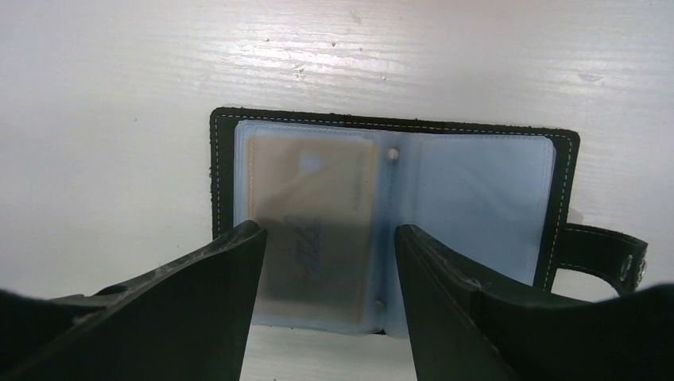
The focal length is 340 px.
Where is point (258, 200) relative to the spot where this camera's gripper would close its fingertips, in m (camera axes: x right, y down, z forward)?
(-0.031, -0.013, 0.005)

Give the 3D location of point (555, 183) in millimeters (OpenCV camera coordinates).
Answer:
(97, -2, 149)

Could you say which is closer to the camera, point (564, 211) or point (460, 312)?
point (460, 312)

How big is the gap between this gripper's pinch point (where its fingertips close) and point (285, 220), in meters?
0.020

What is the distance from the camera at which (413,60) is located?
0.475 feet

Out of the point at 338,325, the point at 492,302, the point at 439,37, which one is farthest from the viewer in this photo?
the point at 338,325

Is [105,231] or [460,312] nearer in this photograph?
[460,312]

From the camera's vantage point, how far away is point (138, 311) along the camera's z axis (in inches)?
2.26

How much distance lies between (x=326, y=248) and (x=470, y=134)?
80 millimetres

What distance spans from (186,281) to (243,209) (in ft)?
0.246

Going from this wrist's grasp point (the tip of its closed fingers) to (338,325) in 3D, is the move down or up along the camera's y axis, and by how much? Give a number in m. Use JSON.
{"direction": "down", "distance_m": 0.048}

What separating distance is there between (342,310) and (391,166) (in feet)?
0.236

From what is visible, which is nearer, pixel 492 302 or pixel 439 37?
pixel 492 302

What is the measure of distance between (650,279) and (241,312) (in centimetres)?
18.2

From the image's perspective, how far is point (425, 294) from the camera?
0.345 ft

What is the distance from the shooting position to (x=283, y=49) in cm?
14.7

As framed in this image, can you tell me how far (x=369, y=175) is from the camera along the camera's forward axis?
0.147 metres

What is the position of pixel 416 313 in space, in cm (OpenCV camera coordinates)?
(2.8, 4.2, 11.6)

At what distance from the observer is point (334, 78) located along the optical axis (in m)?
0.149

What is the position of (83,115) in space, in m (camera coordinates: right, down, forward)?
(-0.118, -0.035, 0.159)

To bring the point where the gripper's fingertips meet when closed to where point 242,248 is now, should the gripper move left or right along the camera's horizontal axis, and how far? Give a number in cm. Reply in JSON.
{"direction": "left", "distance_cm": 2.9}

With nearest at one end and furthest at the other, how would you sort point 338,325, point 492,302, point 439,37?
point 492,302
point 439,37
point 338,325

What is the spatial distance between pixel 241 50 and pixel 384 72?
0.206ft

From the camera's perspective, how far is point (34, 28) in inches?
6.01

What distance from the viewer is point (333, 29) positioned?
14.5 cm

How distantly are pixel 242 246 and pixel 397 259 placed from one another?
0.232 feet

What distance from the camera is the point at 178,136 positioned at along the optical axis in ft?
0.519
